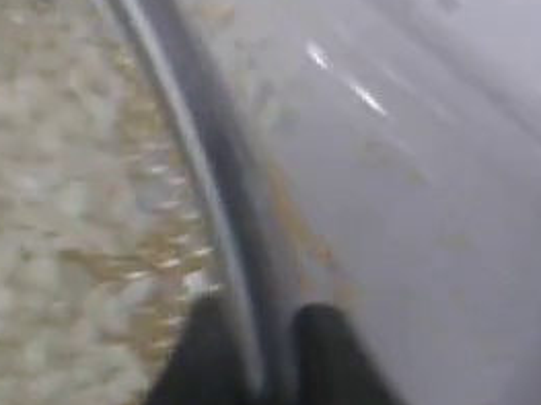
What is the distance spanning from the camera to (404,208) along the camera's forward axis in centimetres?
18.9

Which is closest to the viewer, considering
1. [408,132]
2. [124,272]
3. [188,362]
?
[188,362]

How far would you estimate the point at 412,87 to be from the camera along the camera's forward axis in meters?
0.187

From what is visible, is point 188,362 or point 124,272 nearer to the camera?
point 188,362

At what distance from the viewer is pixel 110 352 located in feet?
0.434

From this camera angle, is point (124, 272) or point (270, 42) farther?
point (270, 42)

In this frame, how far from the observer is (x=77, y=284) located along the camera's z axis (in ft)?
0.437

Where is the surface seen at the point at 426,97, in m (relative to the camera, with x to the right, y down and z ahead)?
(0.029, -0.019, 0.187)

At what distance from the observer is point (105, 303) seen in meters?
0.133

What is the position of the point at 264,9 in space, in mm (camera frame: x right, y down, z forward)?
(-1, -36, 190)

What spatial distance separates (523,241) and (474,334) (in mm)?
19

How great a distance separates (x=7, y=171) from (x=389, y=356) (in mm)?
88

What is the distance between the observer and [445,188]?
0.187 m

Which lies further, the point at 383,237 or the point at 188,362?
the point at 383,237

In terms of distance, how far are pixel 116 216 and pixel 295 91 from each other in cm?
6.7

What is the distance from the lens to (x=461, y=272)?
0.188m

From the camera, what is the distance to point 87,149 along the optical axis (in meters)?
0.132

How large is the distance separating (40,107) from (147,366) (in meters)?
0.037

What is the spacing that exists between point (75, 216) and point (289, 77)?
6.9 centimetres

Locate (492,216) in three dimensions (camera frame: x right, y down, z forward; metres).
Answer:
(0.041, 0.003, 0.187)

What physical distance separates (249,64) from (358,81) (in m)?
0.021

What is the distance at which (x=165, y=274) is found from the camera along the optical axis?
0.431 feet

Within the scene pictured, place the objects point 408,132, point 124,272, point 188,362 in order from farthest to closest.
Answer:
point 408,132 → point 124,272 → point 188,362
